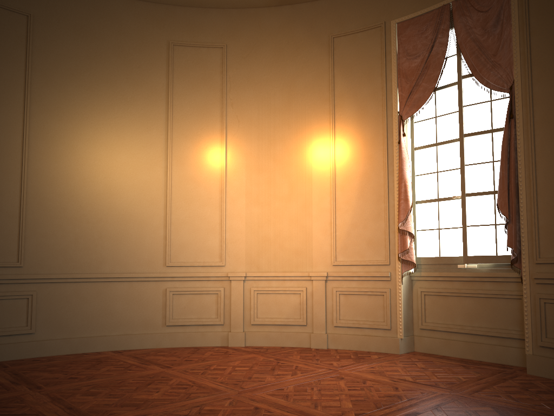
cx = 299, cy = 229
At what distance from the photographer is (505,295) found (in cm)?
468

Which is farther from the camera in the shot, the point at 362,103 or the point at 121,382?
the point at 362,103

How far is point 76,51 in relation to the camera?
560 cm

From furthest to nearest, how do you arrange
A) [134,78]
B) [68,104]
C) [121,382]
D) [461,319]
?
1. [134,78]
2. [68,104]
3. [461,319]
4. [121,382]

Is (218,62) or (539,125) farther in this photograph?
(218,62)

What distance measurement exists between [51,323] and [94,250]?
0.91 meters

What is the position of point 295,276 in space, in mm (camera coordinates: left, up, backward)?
(49, -558, -5782)

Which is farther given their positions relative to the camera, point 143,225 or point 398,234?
point 143,225

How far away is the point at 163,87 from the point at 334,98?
2.13 metres

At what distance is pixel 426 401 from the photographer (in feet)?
11.1

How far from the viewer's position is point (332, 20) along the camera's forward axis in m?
5.89

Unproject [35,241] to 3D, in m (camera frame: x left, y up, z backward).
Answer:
(2.88, -0.13, -5.23)

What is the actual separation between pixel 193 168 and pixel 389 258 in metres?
2.63

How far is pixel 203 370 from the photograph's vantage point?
14.5ft

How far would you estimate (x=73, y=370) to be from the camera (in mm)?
4467

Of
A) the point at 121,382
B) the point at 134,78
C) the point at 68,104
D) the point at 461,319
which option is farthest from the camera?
the point at 134,78

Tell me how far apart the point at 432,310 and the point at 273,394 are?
2.38 m

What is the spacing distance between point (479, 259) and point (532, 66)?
6.07 feet

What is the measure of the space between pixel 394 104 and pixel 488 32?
1192 mm

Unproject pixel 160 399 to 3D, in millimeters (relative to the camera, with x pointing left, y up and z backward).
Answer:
(1000, -1224, -3473)

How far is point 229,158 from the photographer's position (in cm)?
601

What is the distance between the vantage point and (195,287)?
5.84 m

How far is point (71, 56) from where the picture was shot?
5.57m
